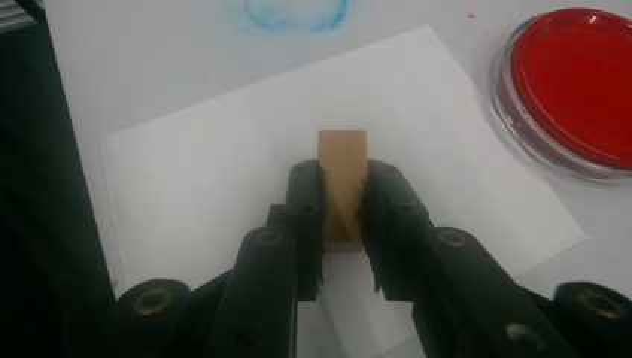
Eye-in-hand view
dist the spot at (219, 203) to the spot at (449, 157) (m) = 0.090
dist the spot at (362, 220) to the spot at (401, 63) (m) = 0.084
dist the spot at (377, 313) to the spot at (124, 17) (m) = 0.163
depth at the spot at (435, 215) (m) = 0.120
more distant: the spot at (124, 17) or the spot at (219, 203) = spot at (124, 17)
